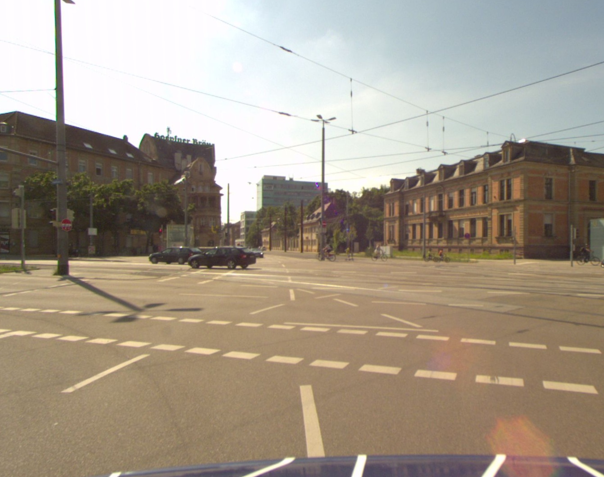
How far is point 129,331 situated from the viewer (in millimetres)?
8595

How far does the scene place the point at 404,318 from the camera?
885 centimetres

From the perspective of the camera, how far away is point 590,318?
8.36m

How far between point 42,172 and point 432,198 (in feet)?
181

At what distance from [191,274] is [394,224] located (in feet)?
182

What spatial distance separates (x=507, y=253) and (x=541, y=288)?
1275 inches

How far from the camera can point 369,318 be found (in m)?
9.32

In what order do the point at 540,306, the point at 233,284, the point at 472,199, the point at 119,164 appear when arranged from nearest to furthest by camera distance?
the point at 540,306 → the point at 233,284 → the point at 472,199 → the point at 119,164

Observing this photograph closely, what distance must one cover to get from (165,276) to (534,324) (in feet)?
59.4

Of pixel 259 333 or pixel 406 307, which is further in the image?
pixel 406 307

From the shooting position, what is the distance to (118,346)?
7.32 meters

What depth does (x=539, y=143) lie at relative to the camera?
46.1 meters

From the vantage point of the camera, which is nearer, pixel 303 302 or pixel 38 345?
pixel 38 345

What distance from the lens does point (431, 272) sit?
2219 cm

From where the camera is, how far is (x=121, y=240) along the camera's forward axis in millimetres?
71803

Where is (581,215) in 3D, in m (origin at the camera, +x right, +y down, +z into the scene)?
(32.54, -2.67, 43.21)

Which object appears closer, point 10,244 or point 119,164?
point 10,244

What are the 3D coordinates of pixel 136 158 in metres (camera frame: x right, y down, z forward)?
(-26.80, -13.24, 74.09)

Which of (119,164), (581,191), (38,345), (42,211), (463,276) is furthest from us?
(119,164)

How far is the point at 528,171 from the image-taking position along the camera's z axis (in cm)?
4217

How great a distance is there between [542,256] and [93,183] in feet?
180

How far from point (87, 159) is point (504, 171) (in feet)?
195

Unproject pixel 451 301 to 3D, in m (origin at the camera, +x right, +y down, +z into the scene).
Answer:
(4.45, 1.86, 11.46)
